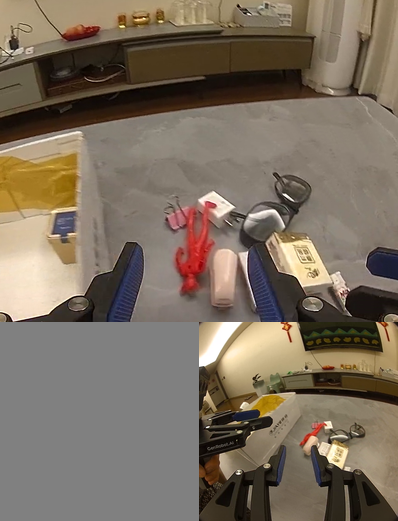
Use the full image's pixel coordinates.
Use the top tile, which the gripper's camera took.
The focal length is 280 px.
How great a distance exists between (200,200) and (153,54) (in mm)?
1237

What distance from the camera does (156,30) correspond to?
4.780ft

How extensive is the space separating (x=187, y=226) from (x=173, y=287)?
0.291ft

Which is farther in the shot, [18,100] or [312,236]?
[18,100]

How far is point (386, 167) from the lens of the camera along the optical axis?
1.514ft

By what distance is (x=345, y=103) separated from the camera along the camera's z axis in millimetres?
677

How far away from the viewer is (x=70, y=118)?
5.118 ft

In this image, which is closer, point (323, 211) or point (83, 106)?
point (323, 211)

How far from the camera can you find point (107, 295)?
80 millimetres

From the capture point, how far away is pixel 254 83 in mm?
1864

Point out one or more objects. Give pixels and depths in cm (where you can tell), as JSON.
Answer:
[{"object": "white plug", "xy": [217, 207], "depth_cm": 35.6}, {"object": "small tan cube", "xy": [63, 235], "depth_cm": 28.0}, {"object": "pink tube", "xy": [223, 278], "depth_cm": 25.8}, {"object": "white cardboard box", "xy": [91, 195]}, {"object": "pink binder clip", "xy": [176, 219], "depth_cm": 35.5}, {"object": "red clip", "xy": [194, 251], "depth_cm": 30.4}]

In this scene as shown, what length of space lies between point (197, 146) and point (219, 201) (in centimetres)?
16.1

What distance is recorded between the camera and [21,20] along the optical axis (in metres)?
1.321

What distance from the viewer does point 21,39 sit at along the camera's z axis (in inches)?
54.46

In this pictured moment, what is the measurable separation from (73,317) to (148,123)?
524 mm

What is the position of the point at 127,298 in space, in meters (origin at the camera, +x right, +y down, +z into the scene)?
(-0.025, 0.048, 0.090)

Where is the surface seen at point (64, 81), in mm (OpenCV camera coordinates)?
(-760, -463, 1449)

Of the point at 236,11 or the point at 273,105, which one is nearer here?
the point at 273,105
